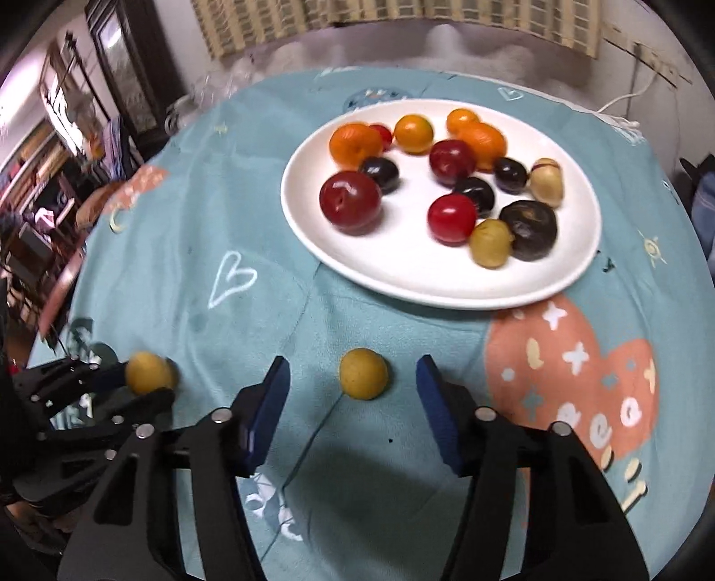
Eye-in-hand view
- Work out how far the point at column 364, row 196 is from the camera's viewpoint. Measure in centimetres. Reply in plain English.
- The point at column 364, row 196 sits about 16.6 cm away.
- Is the separation between the point at column 268, row 353 and the camera under 9 cm? True or false?
- False
- In this picture, how far from the camera is the point at column 166, row 181, in centimetres? Reply in plain English.
- 31.1 cm from the camera.
- distance camera the point at column 384, row 113
Measure in centimetres. Reply in plain English.
- About 25.0 cm.
- Am I right that the point at column 275, row 410 is closer to the camera than the point at column 482, row 347, or not? True or false?
- True
- What's the distance between the point at column 364, row 196 and the point at column 482, row 347, in centimetres? Reply in plain English.
- I get 11.4 cm.
